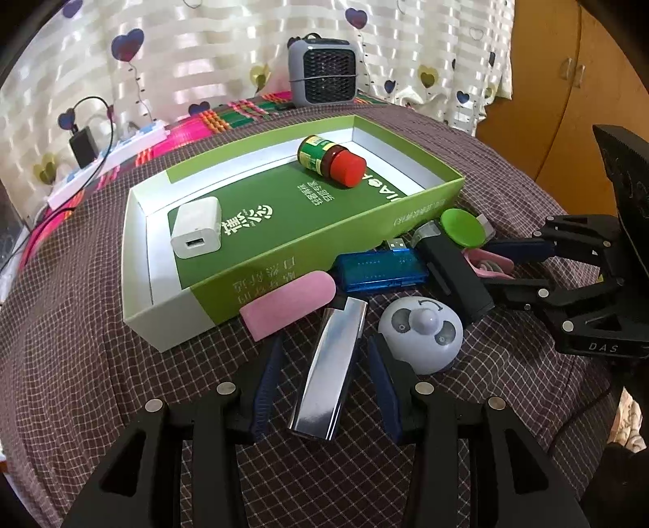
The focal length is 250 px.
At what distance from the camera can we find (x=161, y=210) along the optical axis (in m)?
0.188

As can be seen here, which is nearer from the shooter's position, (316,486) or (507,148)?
(316,486)

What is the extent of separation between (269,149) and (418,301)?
192 millimetres

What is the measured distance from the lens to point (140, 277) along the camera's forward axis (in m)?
0.125

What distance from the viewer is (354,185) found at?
7.83 inches

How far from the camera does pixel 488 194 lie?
0.217 meters

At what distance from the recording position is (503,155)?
0.704m

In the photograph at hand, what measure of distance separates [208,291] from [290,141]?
0.598ft

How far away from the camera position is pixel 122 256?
0.357 ft

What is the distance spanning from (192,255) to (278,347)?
0.306ft

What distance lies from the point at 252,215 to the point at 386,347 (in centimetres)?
13.4

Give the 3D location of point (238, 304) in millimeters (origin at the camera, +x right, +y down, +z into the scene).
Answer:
(-43, 14, 122)

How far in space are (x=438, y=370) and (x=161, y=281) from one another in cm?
17.4

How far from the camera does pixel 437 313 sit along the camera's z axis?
0.115 metres

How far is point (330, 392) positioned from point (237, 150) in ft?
0.681

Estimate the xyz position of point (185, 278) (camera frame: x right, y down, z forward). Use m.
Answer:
(-0.088, 0.001, 0.143)

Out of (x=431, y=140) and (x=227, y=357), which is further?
(x=431, y=140)

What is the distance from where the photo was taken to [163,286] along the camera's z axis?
13.8 centimetres

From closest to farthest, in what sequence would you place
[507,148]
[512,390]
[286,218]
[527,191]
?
[512,390] < [286,218] < [527,191] < [507,148]

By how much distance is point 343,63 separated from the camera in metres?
0.291

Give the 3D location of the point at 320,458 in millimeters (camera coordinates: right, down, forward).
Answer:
(-2, 82, 90)

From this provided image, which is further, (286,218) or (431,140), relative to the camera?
(431,140)

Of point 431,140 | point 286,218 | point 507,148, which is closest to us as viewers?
point 286,218
